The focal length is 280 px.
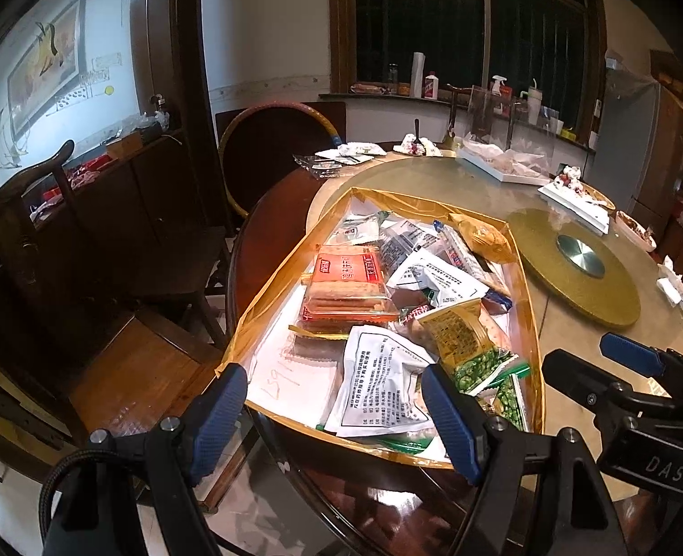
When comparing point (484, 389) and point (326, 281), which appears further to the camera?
point (326, 281)

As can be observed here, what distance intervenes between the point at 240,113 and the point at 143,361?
1.381m

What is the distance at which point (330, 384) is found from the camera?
0.187 meters

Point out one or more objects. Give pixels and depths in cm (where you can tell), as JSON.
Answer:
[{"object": "gold turntable", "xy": [576, 266]}, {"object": "red cracker pack", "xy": [345, 285], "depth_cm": 19.8}, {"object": "yellow packet", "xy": [481, 234], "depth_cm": 24.7}]

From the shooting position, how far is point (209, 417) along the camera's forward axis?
7.2 cm

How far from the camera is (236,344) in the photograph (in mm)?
170

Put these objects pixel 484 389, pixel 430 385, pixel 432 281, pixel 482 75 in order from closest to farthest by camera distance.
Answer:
pixel 430 385, pixel 484 389, pixel 432 281, pixel 482 75

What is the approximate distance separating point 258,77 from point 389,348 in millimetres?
1602

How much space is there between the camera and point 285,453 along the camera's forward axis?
0.178 metres

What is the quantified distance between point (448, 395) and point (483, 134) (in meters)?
0.792

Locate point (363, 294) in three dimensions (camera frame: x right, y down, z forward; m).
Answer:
(0.015, 0.011, 0.187)

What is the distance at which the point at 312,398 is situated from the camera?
177 millimetres

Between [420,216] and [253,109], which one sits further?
[253,109]

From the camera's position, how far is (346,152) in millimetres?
679

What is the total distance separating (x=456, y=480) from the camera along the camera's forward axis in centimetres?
14.8

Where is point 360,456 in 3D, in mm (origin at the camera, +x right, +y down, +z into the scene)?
(15, 131, 173)

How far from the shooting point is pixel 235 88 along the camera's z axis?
121.9cm

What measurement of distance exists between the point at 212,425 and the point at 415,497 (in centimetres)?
16.0
